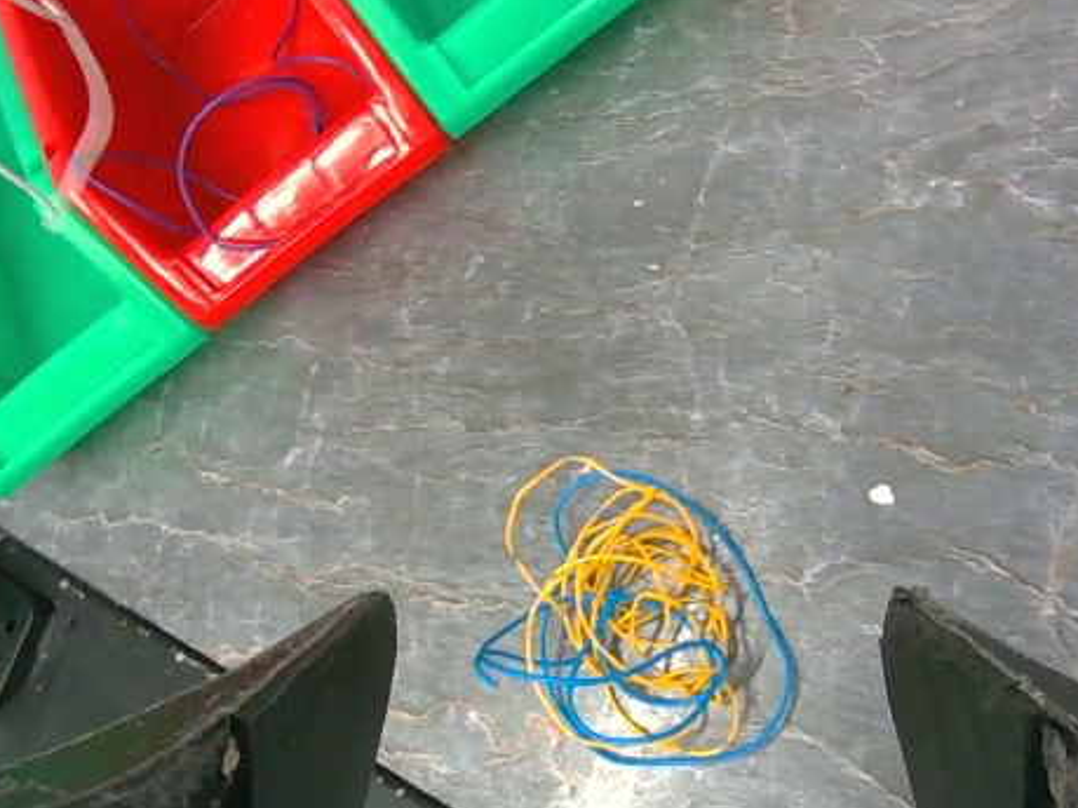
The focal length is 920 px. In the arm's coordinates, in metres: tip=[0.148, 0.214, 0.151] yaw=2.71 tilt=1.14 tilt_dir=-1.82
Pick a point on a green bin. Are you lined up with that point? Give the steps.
Green bin: at (473, 19)
Going straight down, the gripper lands at: (806, 662)
Offset right in the image ≈ -0.091 m
Offset up in the image ≈ 0.211 m
Image right, in the arm's axes = (cos(yaw), sin(yaw)) = (cos(2.71), sin(2.71)) = (-0.908, 0.418)
Image up, in the arm's axes = (-sin(yaw), cos(yaw)) = (-0.418, -0.908)
Move = offset right × image right + offset up × image up = -0.091 × (-0.908, 0.418) + 0.211 × (-0.418, -0.908) = (-0.006, -0.230) m
Target = tip + move = (0.148, 0.214) + (-0.006, -0.230) = (0.142, -0.016) m
Distance to move = √((-0.006)² + (-0.230)²) = 0.230 m
Lined up (within 0.02 m)? 0.230 ≥ 0.02, so no
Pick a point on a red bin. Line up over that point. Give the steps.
Red bin: at (196, 19)
Going straight down, the gripper lands at: (806, 662)
Offset right in the image ≈ -0.260 m
Offset up in the image ≈ 0.293 m
Image right, in the arm's axes = (cos(yaw), sin(yaw)) = (cos(2.71), sin(2.71)) = (-0.908, 0.418)
Image up, in the arm's axes = (-sin(yaw), cos(yaw)) = (-0.418, -0.908)
Move = offset right × image right + offset up × image up = -0.260 × (-0.908, 0.418) + 0.293 × (-0.418, -0.908) = (0.114, -0.375) m
Target = tip + move = (0.148, 0.214) + (0.114, -0.375) = (0.262, -0.161) m
Distance to move = √(0.114² + (-0.375)²) = 0.392 m
Lined up already (within 0.02 m)? 0.392 ≥ 0.02, so no
